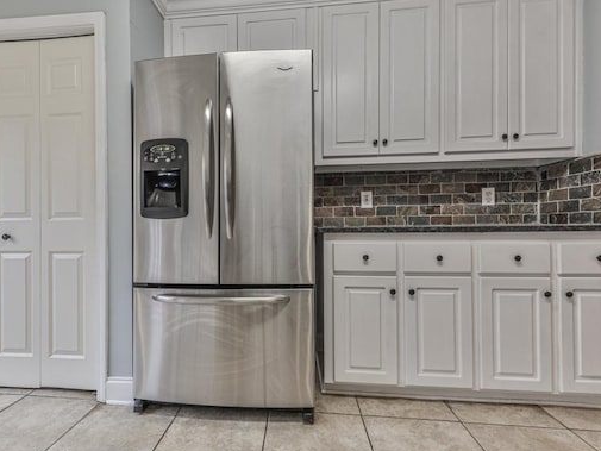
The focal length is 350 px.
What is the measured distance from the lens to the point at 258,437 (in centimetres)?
162

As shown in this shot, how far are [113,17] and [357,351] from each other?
7.32 feet

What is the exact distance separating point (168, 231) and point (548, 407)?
2.13 metres

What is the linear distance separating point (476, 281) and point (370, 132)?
1051 millimetres

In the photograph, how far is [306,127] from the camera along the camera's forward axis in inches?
66.3

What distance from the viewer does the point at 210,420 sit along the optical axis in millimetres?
1742

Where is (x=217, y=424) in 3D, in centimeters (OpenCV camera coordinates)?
(-41, 95, 171)

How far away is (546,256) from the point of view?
6.11 feet

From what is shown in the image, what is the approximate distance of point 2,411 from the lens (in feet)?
5.77

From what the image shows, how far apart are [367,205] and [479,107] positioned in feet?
2.98

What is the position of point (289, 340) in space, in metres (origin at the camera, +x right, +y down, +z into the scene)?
(-0.06, 0.55, 1.72)

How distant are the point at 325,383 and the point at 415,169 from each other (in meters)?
1.48

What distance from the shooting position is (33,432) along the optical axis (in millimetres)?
1588

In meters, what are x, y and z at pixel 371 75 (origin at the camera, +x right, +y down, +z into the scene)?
(0.45, -0.95, 2.20)

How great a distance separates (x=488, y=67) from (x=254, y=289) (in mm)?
1919

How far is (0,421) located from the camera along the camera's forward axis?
5.46ft

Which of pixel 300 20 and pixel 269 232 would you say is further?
pixel 300 20

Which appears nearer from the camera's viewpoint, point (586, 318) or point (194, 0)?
point (586, 318)

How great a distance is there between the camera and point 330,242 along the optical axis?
6.36 feet

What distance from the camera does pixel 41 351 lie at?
196 centimetres
